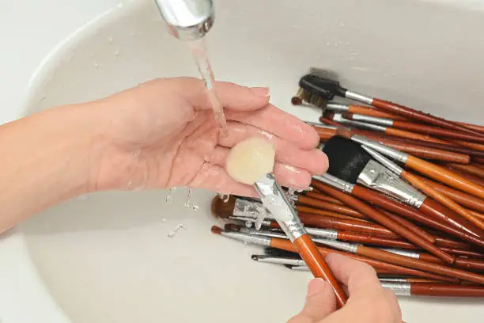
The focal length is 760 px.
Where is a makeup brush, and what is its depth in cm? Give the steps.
Pixel: (326, 252)
Edge pixels: (212, 229), (456, 281)
Span in pixels = sqrt((456 - 212)^2 + (281 - 229)^2) = 249 px
Real span: about 17.5 cm
Distance = focal length * real span / span in pixels = 760 * 17.5 / 249 = 53.4 cm
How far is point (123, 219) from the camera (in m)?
0.512
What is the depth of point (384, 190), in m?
0.540
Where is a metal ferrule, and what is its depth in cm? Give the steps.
Pixel: (279, 207)
Edge pixels: (261, 177), (299, 237)
Span in pixels = sqrt((299 - 261)^2 + (237 - 177)^2) = 71 px
Real span: about 4.5 cm
Distance = focal length * real span / span in pixels = 760 * 4.5 / 71 = 48.2 cm
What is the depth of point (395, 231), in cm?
53.7
